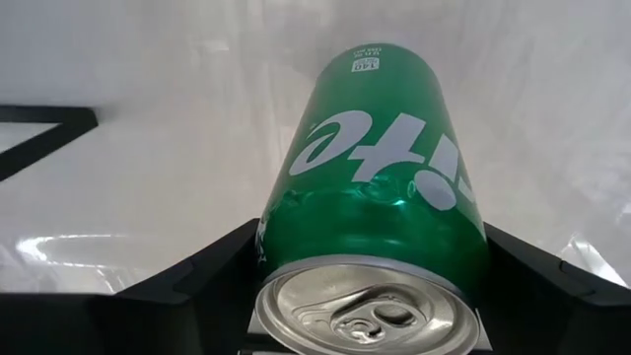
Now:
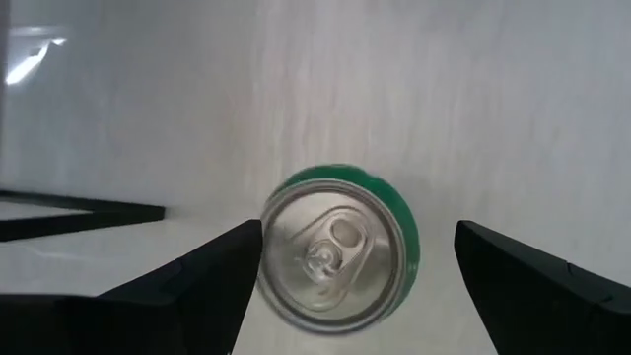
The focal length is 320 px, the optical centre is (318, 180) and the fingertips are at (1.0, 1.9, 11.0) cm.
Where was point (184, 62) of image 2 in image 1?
out of view
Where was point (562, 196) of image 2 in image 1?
out of view
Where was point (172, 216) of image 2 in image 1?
[105, 119]
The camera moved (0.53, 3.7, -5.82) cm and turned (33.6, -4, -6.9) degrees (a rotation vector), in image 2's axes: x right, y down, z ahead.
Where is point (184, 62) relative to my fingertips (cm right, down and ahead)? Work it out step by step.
Match in image 1: out of view, so can't triangulate
Depth ≈ 25.3 cm
Right of the camera = (x − centre x) × depth / focal length = (184 − 318) × 25.3 / 320 = -10.6 cm
Down from the camera = (y − centre y) × depth / focal length = (62 − 180) × 25.3 / 320 = -9.3 cm
From the fingertips = (right, down, depth) − fingertips = (-10.6, -9.3, 25.3) − (1.0, 1.9, 11.0) = (-11.6, -11.2, 14.3) cm
Would closing now pinch that exact spot? no
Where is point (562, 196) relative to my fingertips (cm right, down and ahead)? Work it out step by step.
Match in image 1: out of view, so can't triangulate
Depth ≈ 20.2 cm
Right of the camera ≈ 15.6 cm
Down from the camera ≈ 1.0 cm
From the fingertips = (right, down, depth) − fingertips = (15.6, 1.0, 20.2) − (1.0, 1.9, 11.0) = (14.6, -0.9, 9.2) cm
Would closing now pinch that exact spot? no
